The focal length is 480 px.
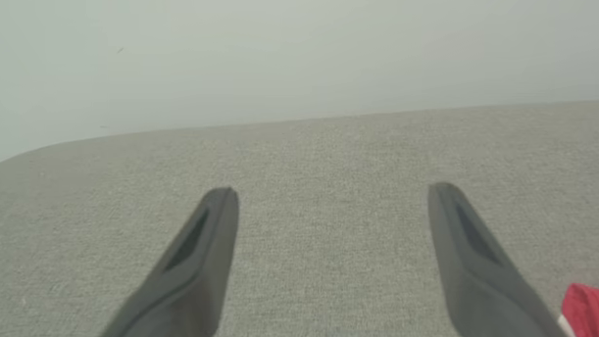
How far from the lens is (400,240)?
294mm

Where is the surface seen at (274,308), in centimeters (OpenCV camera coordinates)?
(-1.2, 7.6, 26.4)

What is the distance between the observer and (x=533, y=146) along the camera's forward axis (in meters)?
0.371

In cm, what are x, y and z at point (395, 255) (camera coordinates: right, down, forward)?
(5.8, 5.2, 28.3)

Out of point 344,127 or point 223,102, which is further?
point 223,102

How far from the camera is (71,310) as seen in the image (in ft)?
0.953

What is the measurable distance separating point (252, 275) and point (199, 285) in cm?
20.6

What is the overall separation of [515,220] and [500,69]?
394 mm

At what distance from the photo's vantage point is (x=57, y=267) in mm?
328

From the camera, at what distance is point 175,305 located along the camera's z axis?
83mm

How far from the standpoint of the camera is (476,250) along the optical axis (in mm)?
82

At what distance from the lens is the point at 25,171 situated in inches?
19.27

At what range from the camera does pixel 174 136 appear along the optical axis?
508 millimetres

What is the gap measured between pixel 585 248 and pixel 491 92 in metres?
0.419

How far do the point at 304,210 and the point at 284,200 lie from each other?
2.0cm

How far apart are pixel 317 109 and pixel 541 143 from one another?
0.365 meters

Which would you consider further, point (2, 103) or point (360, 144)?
point (2, 103)

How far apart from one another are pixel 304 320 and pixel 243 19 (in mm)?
484

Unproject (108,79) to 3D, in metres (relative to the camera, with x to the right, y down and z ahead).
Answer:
(-0.270, -0.128, 0.723)

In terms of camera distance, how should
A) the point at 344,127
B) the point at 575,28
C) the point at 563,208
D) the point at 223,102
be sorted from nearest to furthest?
1. the point at 563,208
2. the point at 344,127
3. the point at 575,28
4. the point at 223,102

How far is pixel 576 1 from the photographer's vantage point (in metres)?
0.565

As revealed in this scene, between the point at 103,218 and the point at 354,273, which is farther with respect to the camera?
the point at 103,218

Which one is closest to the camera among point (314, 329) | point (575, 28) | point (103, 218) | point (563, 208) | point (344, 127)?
point (314, 329)
